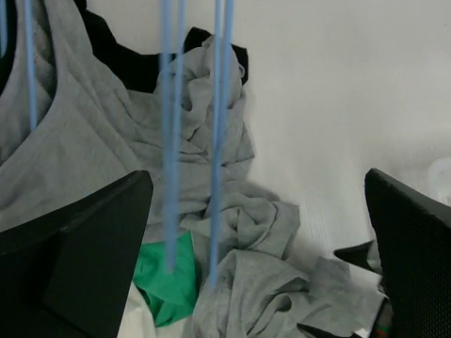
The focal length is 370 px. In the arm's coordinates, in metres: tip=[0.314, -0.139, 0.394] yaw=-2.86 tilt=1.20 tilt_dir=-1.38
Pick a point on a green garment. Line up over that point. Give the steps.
Green garment: at (169, 294)
Spot straight below the gripper: (199, 227)
Offset right in the image ≈ -0.031 m
Offset up in the image ≈ -0.076 m
Image right, in the arm's axes = (cos(yaw), sin(yaw)) = (cos(-2.86), sin(-2.86)) = (-0.961, -0.278)
Image up, in the arm's axes = (-sin(yaw), cos(yaw)) = (0.278, -0.961)
Move = offset right · image right + offset up · image up = -0.031 · (-0.961, -0.278) + (-0.076) · (0.278, -0.961) = (0.009, 0.082) m
Target = tip + move = (0.314, -0.139) + (0.009, 0.082) = (0.323, -0.057) m
Distance to move = √(0.009² + 0.082²) = 0.082 m
Lined up before moving (within 0.02 m)? 0.082 ≥ 0.02, so no
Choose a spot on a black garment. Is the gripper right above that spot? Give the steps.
Black garment: at (137, 71)
Spot straight below the gripper: (199, 227)
Offset right in the image ≈ -0.095 m
Offset up in the image ≈ 0.217 m
Image right, in the arm's axes = (cos(yaw), sin(yaw)) = (cos(-2.86), sin(-2.86)) = (-0.961, -0.278)
Image up, in the arm's axes = (-sin(yaw), cos(yaw)) = (0.278, -0.961)
Move = offset right · image right + offset up · image up = -0.095 · (-0.961, -0.278) + 0.217 · (0.278, -0.961) = (0.152, -0.182) m
Target = tip + move = (0.314, -0.139) + (0.152, -0.182) = (0.466, -0.321) m
Distance to move = √(0.152² + (-0.182)²) = 0.237 m
Lined up (within 0.02 m)? 0.237 ≥ 0.02, so no
